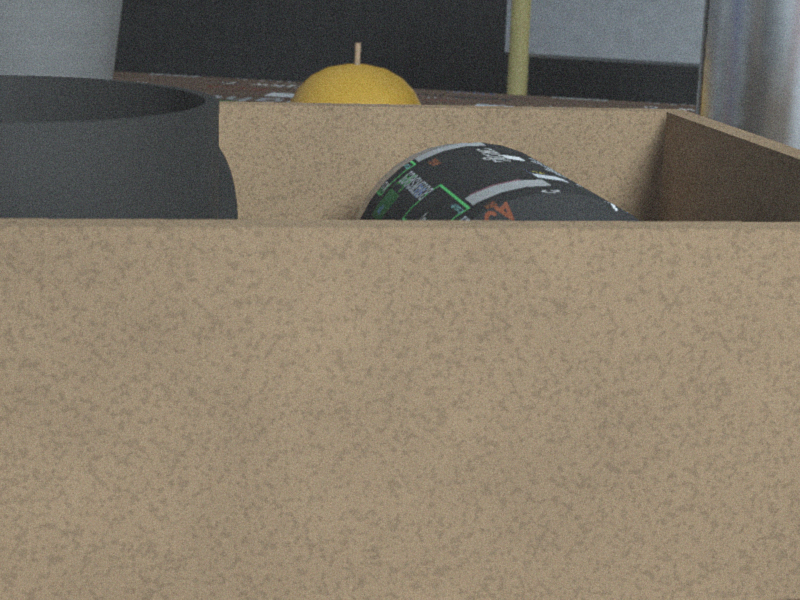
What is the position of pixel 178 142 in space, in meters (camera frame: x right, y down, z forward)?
(-0.044, -0.032, 0.324)

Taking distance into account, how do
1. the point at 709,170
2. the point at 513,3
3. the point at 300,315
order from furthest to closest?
the point at 513,3
the point at 709,170
the point at 300,315

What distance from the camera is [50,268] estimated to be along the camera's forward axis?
11.07 inches

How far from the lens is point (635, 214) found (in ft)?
1.645

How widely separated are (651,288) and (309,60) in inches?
130.35

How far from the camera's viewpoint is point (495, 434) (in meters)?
0.303

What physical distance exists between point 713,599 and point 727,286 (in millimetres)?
64

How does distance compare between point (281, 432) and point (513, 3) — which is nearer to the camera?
point (281, 432)

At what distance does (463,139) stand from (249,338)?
8.22 inches

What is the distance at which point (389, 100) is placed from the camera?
74.7cm

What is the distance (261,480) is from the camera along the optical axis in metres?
0.297

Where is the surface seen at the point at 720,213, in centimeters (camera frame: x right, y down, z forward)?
(9.0, -2.4, 45.3)

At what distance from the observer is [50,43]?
1.976ft

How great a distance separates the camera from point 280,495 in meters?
0.298

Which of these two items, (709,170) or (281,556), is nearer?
(281,556)

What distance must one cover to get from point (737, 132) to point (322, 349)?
199 mm

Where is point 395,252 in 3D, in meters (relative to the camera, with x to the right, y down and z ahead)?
(-0.001, -0.009, 0.291)

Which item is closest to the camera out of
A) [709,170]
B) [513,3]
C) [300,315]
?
[300,315]

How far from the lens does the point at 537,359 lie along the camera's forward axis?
11.85 inches

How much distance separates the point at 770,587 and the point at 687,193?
181 mm

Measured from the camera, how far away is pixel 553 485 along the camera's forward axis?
1.009ft

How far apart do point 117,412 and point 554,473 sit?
0.272 feet

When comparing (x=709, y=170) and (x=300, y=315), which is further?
(x=709, y=170)
